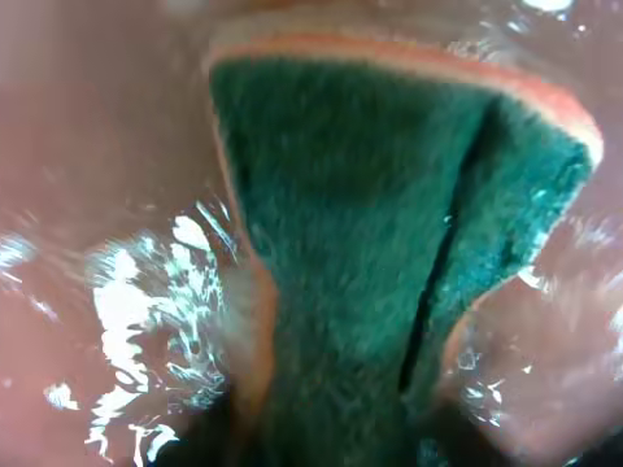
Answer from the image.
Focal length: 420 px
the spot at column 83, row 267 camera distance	3 inches
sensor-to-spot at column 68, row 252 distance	3 inches
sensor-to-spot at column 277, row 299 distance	3 inches
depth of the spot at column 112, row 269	3 inches
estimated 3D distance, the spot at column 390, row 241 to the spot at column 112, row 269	2 inches
